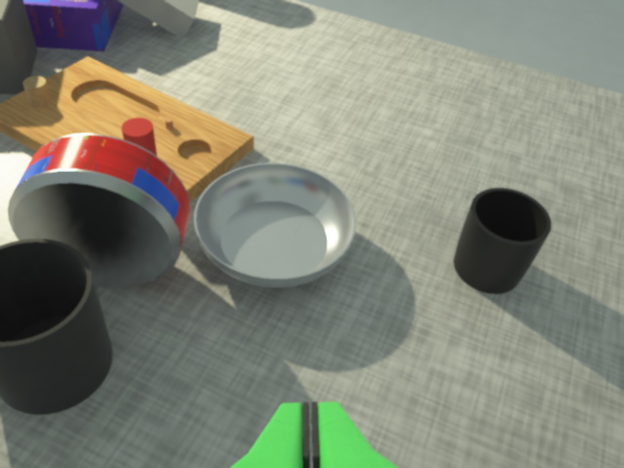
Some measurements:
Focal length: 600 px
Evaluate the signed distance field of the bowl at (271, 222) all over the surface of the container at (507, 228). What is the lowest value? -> Roughly 2.4 inches
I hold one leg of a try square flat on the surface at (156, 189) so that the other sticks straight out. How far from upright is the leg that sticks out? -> Roughly 50 degrees
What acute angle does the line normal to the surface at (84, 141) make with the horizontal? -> Roughly 84 degrees
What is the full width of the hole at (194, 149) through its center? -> Roughly 0.9 inches
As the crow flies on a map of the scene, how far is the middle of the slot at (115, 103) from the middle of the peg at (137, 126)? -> Roughly 3.2 inches
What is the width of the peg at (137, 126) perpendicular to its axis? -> Roughly 0.7 inches
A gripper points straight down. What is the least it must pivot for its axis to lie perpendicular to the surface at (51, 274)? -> Roughly 89 degrees
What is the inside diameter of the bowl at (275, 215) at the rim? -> Roughly 3.6 inches
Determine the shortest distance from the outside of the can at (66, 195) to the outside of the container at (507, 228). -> Roughly 6.1 inches
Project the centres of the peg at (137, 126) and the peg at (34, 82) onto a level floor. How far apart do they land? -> Roughly 4.4 inches
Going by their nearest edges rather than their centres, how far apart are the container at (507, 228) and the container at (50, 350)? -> Roughly 7.8 inches
